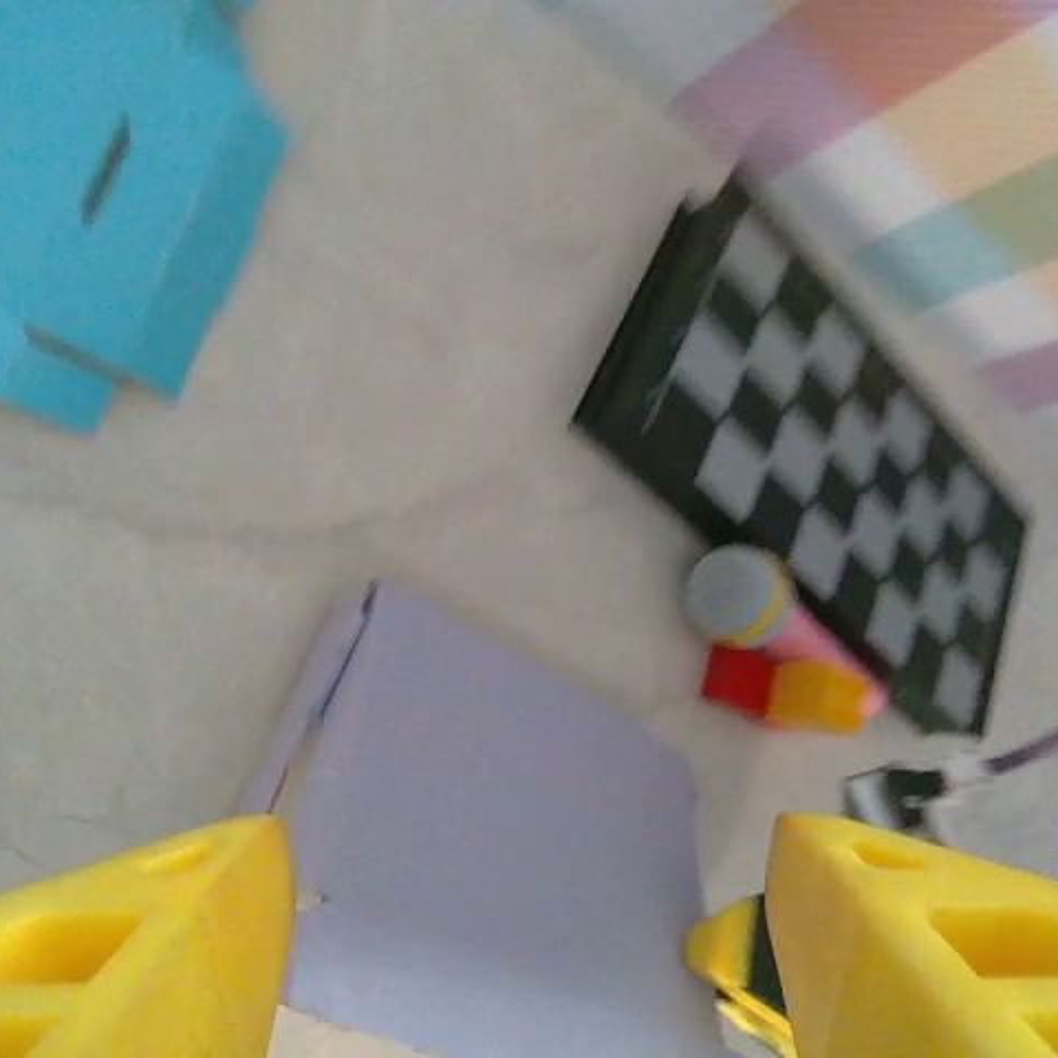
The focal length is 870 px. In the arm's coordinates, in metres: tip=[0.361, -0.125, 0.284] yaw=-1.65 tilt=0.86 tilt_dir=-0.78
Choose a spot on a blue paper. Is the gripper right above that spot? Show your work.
Blue paper: at (29, 155)
Spot straight below the gripper: (75, 737)
Gap right in the picture ≈ -0.033 m
Gap up in the picture ≈ 0.198 m
Picture right, in the arm's axes = (cos(yaw), sin(yaw)) = (cos(-1.65), sin(-1.65)) = (-0.079, -0.997)
Picture up, in the arm's axes = (-sin(yaw), cos(yaw)) = (0.997, -0.079)
Move = gap right × picture right + gap up × picture up = -0.033 × (-0.079, -0.997) + 0.198 × (0.997, -0.079) = (0.200, 0.017) m
New position = tip + move = (0.361, -0.125) + (0.200, 0.017) = (0.561, -0.108) m
Distance to move = √(0.200² + 0.017²) = 0.201 m
Lined up (within 0.02 m)? 0.201 ≥ 0.02, so no
